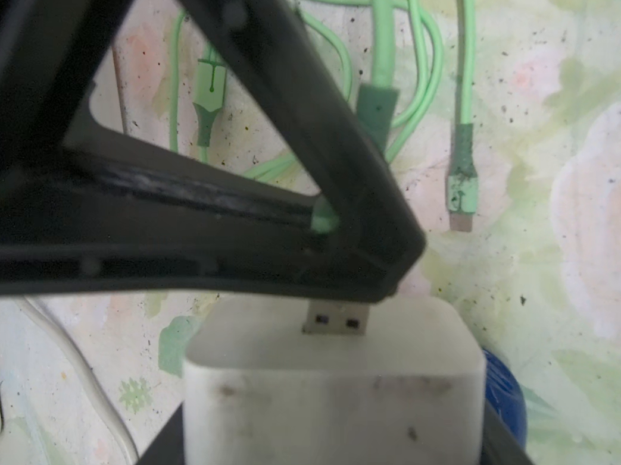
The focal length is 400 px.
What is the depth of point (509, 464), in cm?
6.9
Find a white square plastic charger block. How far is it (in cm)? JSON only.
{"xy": [334, 381], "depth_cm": 6.6}
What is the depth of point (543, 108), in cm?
14.2
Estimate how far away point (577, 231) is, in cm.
14.0
